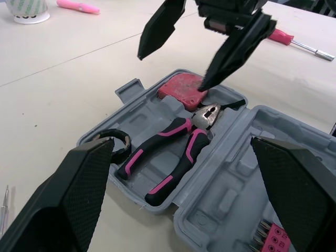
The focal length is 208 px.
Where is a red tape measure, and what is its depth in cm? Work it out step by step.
Location: (181, 89)
Endpoints: (167, 81), (204, 97)
Span in pixels = sqrt((204 - 167)^2 + (97 - 81)^2) = 40 px
True span ≈ 5.7 cm
Distance = focal length * true span / span in pixels = 208 * 5.7 / 40 = 29.6 cm
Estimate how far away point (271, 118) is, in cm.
25.4
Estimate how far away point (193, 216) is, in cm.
17.1
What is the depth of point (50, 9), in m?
0.53
